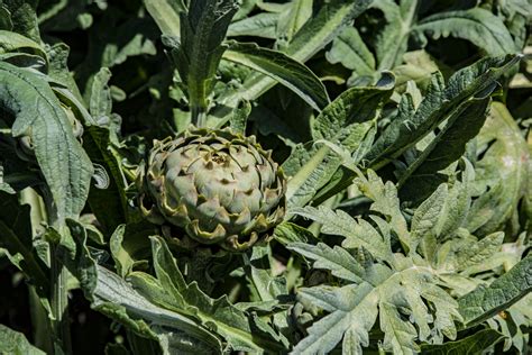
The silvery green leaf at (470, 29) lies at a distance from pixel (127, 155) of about 1 ft.
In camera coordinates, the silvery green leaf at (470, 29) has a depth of 5 ft.
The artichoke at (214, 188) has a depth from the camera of 4 ft.
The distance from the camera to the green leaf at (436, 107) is 4 ft.
